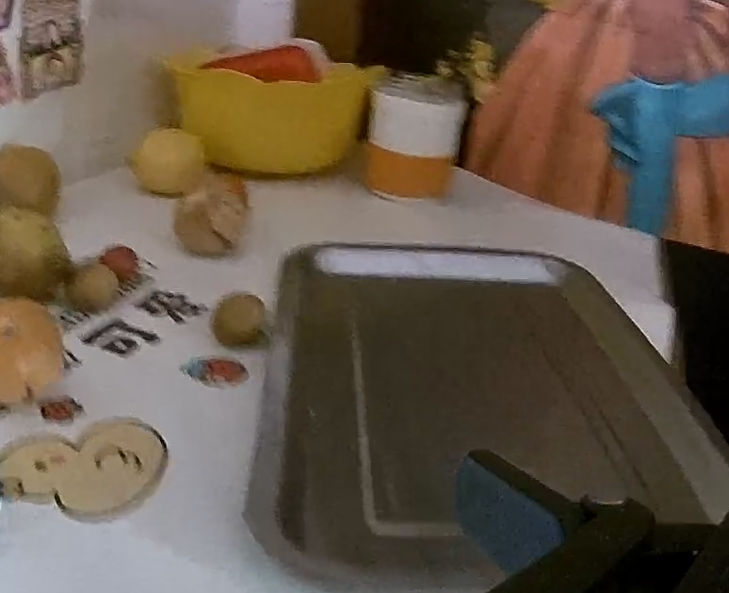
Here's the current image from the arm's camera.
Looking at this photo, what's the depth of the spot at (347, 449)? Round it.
From where the picture was taken, the spot at (347, 449) is about 29 centimeters away.
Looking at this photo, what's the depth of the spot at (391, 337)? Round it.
From where the picture was taken, the spot at (391, 337) is about 39 centimeters away.
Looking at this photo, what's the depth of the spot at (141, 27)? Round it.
From where the picture was taken, the spot at (141, 27) is about 60 centimeters away.
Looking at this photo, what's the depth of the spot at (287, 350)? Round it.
From where the picture was taken, the spot at (287, 350) is about 34 centimeters away.
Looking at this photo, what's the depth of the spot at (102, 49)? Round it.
From where the picture was taken, the spot at (102, 49) is about 55 centimeters away.
